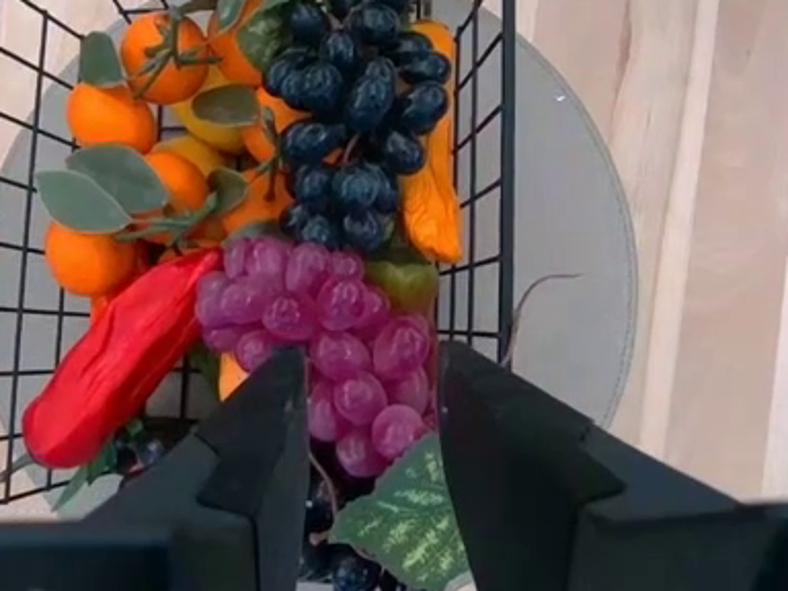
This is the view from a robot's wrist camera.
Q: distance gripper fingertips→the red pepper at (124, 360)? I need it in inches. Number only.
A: 8.2
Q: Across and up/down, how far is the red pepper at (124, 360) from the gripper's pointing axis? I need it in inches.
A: 3.6 left, 3.3 down
